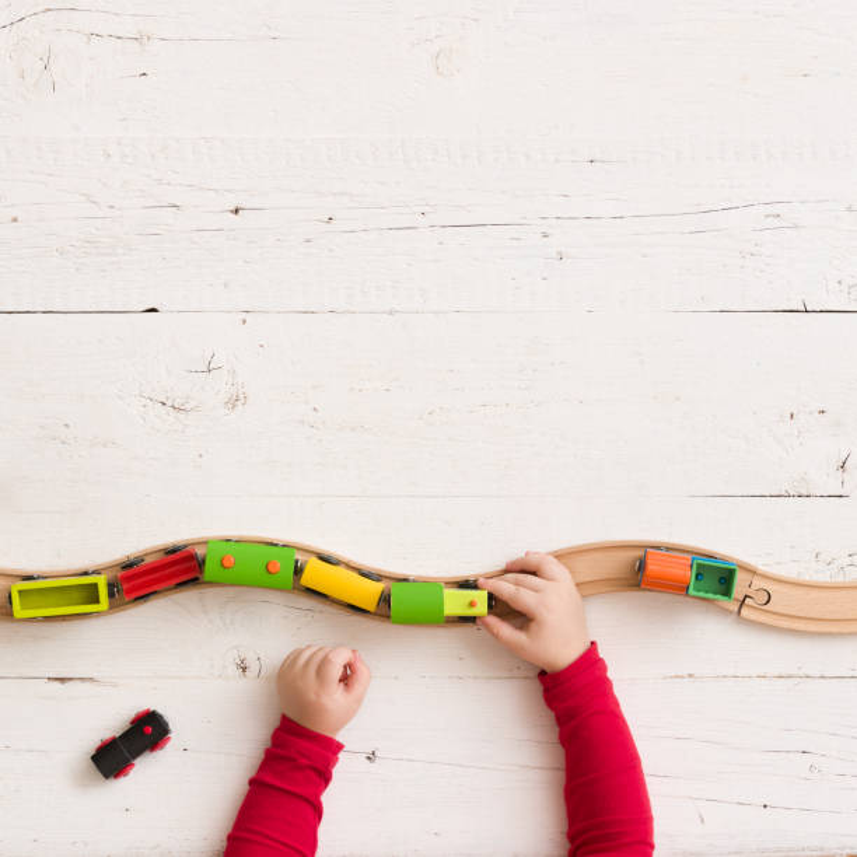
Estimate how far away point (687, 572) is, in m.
0.730
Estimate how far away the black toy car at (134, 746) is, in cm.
75.3
